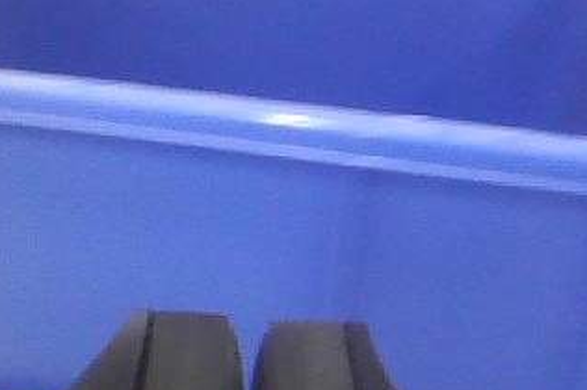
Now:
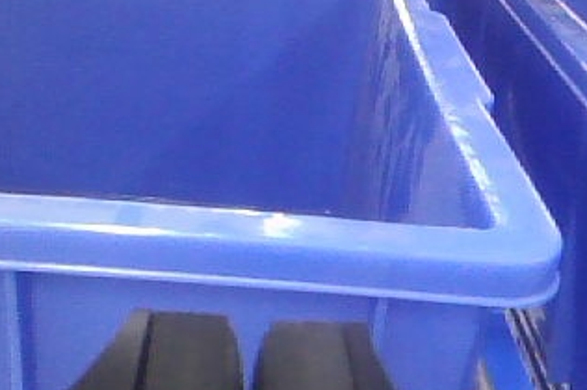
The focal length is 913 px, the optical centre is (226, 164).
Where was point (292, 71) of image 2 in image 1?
[514, 50]
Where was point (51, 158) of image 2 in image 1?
hidden
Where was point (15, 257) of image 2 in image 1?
[356, 155]
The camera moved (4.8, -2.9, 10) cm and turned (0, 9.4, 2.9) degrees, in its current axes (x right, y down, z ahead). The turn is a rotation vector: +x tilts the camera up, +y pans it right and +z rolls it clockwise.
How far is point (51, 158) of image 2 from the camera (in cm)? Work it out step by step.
Match in image 1: hidden, so can't triangulate
Depth ≈ 58.6 cm
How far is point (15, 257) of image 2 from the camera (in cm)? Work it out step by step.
Match in image 1: (356, 155)
Lens distortion: small
Without the rotation = (356, 155) rotated by (0, -9.4, -2.9) degrees = (205, 152)
Shift in x = 205 - 15 = 190 px
Pixels from centre = 205 - 226 = -21 px
Depth = (focal length × move right - pixels from centre × move ahead) / shift = (913 × 4.8 - (-21) × 10) / 190 = (4382.4 - (-210)) / 190 = 4592.4 / 190 = 24.2 cm
